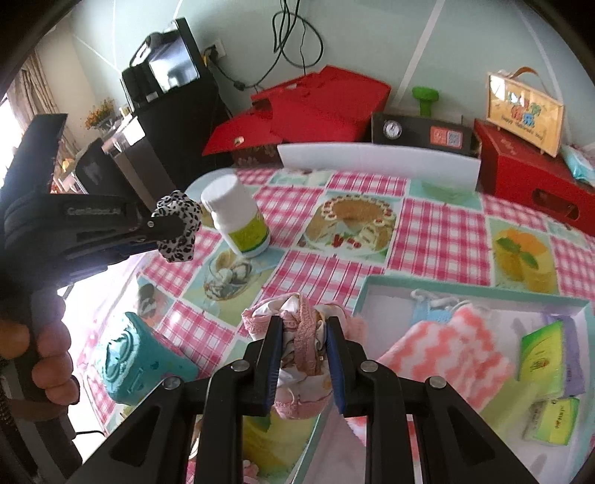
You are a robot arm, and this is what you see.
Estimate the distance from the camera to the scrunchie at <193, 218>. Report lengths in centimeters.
It's roughly 17.5 cm from the lens.
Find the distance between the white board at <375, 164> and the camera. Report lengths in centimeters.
Around 36.6 cm.
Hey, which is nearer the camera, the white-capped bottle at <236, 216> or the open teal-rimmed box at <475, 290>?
The open teal-rimmed box, by the look of it.
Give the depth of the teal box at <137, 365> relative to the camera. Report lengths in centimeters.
About 13.7 cm from the camera.
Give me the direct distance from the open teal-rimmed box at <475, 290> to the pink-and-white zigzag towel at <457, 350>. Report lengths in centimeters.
Around 9.0 cm.
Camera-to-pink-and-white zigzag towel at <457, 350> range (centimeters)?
Maybe 10.4 cm.
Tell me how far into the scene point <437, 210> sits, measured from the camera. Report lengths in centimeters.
25.6 cm from the camera.
